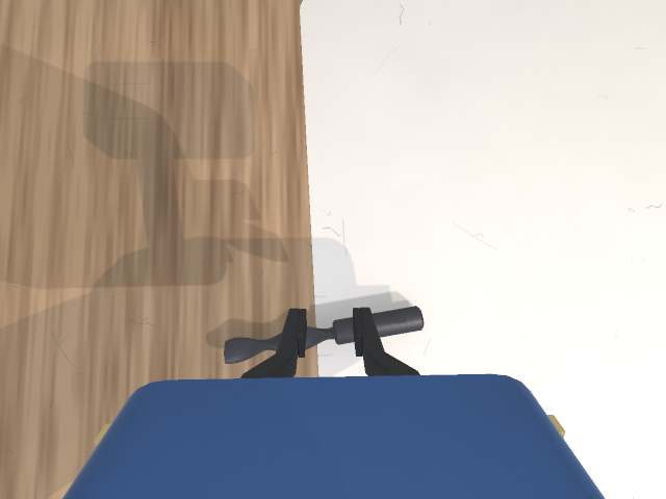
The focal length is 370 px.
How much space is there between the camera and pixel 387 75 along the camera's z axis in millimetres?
190

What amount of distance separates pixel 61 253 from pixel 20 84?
9.1cm

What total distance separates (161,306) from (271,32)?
150 millimetres

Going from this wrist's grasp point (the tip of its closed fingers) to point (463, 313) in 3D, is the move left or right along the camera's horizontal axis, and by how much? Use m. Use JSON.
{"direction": "right", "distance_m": 0.064}

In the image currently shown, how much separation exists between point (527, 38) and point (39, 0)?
0.257 m

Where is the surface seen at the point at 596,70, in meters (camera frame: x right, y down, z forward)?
(0.138, -0.094, 0.192)

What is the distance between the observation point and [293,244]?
179 millimetres

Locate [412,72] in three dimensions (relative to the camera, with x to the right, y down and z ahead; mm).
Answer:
(41, -92, 190)

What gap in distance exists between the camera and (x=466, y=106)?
189 mm

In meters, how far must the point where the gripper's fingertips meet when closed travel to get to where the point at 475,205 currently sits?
0.096

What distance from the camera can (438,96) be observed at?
0.189 m

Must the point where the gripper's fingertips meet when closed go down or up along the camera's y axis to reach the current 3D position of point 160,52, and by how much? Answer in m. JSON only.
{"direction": "up", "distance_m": 0.129}

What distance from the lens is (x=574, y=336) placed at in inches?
6.94

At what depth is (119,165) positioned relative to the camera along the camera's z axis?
0.599 ft

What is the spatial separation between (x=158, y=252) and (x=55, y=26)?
132 mm

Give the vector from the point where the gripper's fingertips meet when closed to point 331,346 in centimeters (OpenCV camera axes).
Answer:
(0.1, 1.9, 3.2)

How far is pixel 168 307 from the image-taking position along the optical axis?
175 millimetres

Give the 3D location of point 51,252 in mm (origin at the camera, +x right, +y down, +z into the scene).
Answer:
(-136, 1, 177)

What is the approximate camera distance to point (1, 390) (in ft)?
0.557

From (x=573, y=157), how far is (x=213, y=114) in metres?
0.184

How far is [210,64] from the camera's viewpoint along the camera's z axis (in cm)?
18.9

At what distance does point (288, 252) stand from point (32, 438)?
0.472ft
